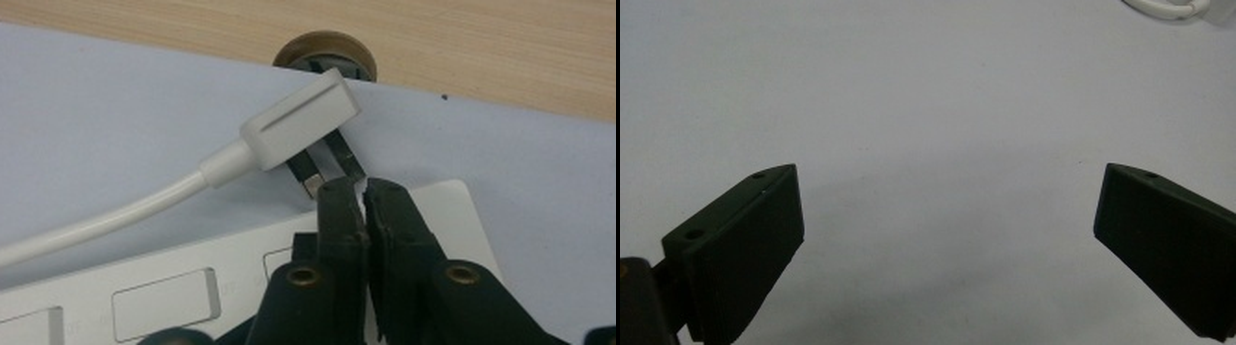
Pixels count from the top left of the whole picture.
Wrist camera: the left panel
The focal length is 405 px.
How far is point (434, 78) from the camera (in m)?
0.19
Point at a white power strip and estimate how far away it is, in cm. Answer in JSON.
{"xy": [160, 304], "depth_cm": 11.1}
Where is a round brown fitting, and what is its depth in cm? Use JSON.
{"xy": [325, 54], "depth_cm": 19.4}
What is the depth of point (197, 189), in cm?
12.9
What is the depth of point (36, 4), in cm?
21.3
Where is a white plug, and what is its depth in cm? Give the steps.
Position in the image: (301, 123)
Edge pixels: (18, 263), (351, 94)
Apparent span = sqrt((351 - 18)**2 + (263 - 94)**2) = 373 px
Real span ~ 11.8 cm
Depth = focal length * real span / apparent span = 405 * 11.8 / 373 = 12.8 cm
